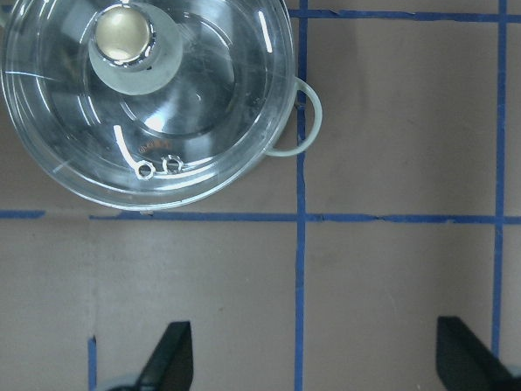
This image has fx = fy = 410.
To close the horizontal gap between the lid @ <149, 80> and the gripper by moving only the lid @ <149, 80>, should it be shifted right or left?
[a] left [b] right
[b]
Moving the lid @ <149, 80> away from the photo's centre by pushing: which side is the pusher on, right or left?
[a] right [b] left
[a]
